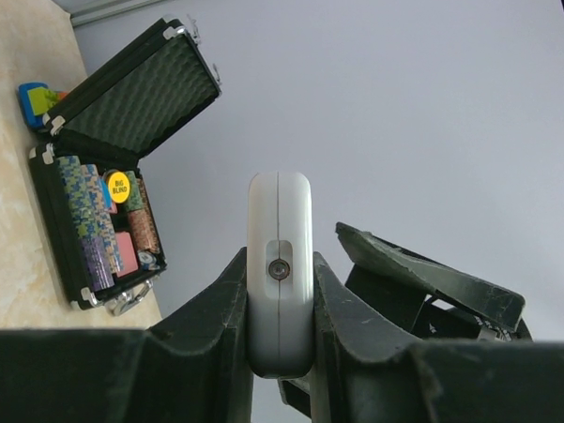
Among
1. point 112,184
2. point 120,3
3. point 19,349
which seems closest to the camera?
point 19,349

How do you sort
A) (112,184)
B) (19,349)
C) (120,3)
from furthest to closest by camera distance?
(120,3) → (112,184) → (19,349)

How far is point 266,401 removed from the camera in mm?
846

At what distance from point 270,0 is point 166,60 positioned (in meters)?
0.38

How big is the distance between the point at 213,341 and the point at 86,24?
2.936 feet

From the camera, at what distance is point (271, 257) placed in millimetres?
102

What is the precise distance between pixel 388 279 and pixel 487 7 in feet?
2.60

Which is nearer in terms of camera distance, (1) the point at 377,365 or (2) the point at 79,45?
(1) the point at 377,365

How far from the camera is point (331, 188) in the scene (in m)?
0.81

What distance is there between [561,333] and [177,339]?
99.8 centimetres

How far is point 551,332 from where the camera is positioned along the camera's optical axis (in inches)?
32.92

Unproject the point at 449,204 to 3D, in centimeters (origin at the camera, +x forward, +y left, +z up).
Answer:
(82.0, -34.0, 1.4)

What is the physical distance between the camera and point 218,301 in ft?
0.31

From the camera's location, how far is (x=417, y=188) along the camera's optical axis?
0.82 meters

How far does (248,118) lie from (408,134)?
0.32 meters

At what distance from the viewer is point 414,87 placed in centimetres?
80.6

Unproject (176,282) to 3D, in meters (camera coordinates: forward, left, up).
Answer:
(0.820, 0.213, -0.144)

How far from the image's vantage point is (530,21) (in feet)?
2.63

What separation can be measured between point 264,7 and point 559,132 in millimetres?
646

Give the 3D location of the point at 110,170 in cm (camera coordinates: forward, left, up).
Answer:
(64.3, 27.4, 6.6)

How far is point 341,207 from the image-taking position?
0.82m

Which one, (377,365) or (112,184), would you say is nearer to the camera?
(377,365)

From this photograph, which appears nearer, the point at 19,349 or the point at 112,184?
the point at 19,349
